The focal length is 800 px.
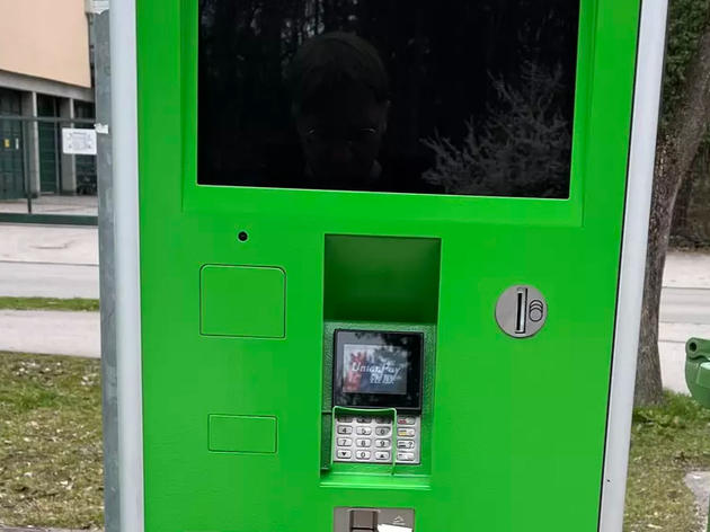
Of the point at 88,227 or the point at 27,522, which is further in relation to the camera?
the point at 88,227

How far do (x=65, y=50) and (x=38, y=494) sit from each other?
15.4 meters

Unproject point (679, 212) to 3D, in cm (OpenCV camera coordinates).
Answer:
(594, -98, 1464)

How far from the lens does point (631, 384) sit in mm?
1586

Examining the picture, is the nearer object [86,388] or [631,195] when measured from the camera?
[631,195]

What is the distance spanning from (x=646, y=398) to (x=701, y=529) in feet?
5.13

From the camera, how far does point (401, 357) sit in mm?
1637

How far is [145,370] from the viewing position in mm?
1586

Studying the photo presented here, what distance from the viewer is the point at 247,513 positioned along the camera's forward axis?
5.32ft

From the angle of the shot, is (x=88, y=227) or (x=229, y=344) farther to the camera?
(x=88, y=227)

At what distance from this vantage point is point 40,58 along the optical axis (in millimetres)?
16062

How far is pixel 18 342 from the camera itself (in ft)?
21.2

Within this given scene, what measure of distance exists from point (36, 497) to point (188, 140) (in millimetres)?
2780

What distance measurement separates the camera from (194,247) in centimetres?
155

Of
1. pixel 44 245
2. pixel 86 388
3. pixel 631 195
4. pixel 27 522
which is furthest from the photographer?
pixel 44 245

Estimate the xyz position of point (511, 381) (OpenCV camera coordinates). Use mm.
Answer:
(307, 227, 1569)

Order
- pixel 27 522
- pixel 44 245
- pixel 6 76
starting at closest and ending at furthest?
pixel 27 522, pixel 44 245, pixel 6 76

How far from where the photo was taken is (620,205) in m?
1.52

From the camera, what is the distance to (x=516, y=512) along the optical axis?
1.61 metres

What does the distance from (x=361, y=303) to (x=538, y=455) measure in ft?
1.55

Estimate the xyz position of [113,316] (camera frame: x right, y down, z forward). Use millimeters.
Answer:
(-628, 130, 2072)

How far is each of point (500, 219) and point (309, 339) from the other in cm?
44

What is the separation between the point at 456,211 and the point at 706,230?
1444 cm
